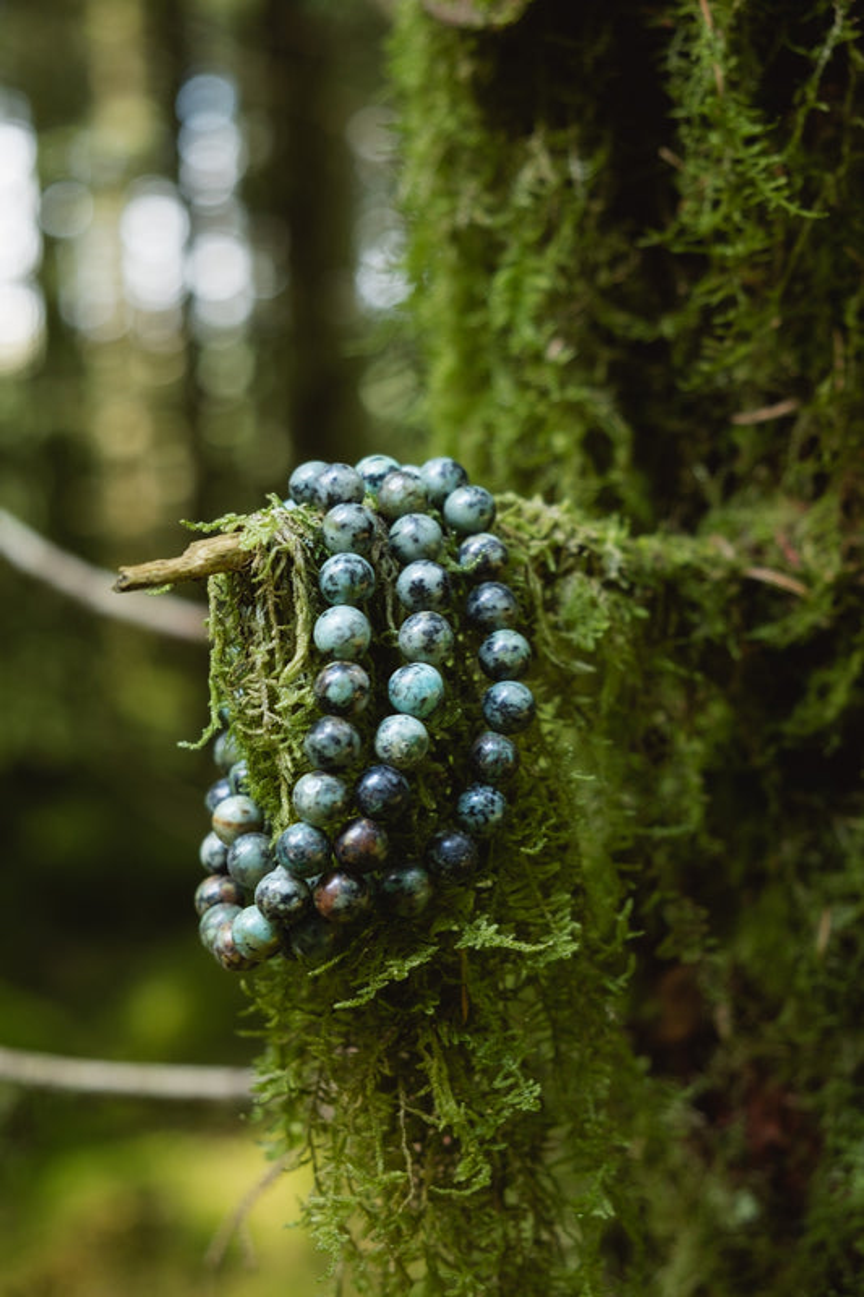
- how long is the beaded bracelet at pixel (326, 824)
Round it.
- About 7 cm
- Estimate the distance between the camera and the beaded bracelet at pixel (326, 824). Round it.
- About 18 cm
